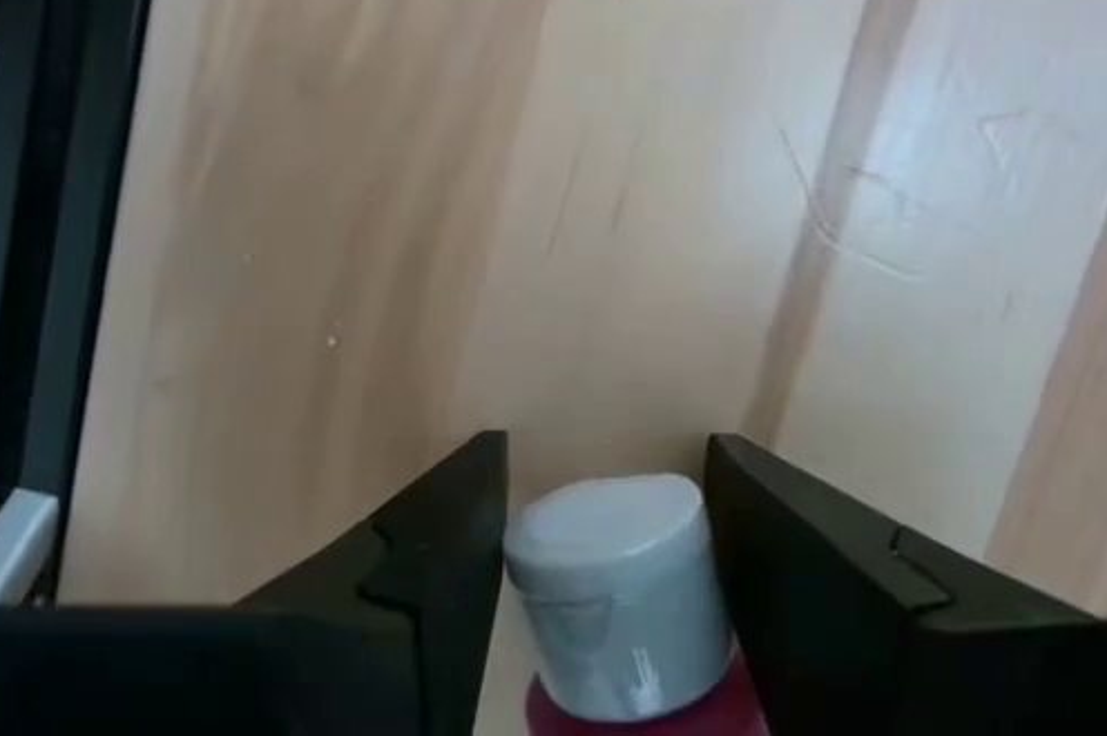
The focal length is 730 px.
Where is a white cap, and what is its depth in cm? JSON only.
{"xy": [608, 583], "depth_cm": 8.3}
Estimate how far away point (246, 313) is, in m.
0.106
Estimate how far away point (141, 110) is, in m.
0.102
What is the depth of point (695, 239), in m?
0.104
